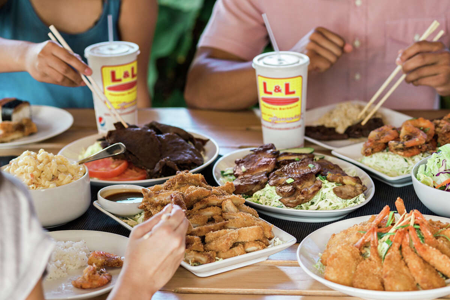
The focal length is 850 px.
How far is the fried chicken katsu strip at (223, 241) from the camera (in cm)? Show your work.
Opposite edges: (206, 250), (238, 233)
True span ≈ 4.9 cm
Apparent span = √((238 - 206)² + (250 - 233)²) = 36 px
Depth = focal length × true span / apparent span = 850 × 4.9 / 36 = 115.7 cm
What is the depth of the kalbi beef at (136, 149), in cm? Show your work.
Opposite edges: (108, 131), (159, 159)
True span ≈ 9.5 cm
Apparent span = √((159 - 108)² + (159 - 131)²) = 58 px
Depth = focal length × true span / apparent span = 850 × 9.5 / 58 = 139.2 cm
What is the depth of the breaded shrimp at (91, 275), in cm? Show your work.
Opposite edges: (71, 281), (110, 281)
True span ≈ 5.1 cm
Apparent span = 110 - 71 = 39 px
Depth = focal length × true span / apparent span = 850 × 5.1 / 39 = 111.2 cm
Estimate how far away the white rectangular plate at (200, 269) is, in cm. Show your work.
Opposite edges: (99, 210), (295, 238)
True span ≈ 26.6 cm
Apparent span = √((295 - 99)² + (238 - 210)²) = 198 px
Depth = focal length × true span / apparent span = 850 × 26.6 / 198 = 114.2 cm
